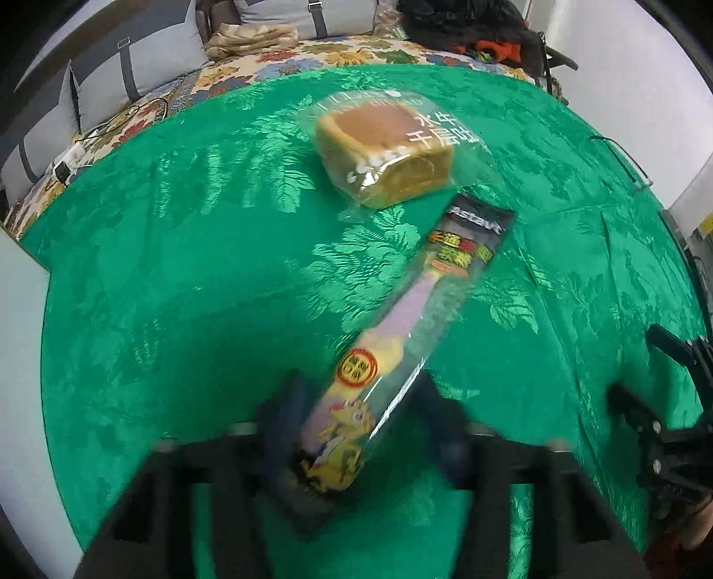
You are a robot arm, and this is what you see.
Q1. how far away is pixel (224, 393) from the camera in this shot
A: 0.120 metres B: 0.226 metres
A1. A

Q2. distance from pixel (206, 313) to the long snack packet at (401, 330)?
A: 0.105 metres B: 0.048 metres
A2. A

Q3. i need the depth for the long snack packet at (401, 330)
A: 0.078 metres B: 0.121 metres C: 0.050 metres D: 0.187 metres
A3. B

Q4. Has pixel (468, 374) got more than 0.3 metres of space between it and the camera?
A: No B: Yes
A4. A

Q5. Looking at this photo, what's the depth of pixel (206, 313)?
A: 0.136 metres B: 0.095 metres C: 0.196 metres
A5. A

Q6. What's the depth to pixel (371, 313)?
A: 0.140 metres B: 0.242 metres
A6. A

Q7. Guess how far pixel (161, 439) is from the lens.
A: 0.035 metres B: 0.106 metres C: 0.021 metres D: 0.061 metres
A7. B

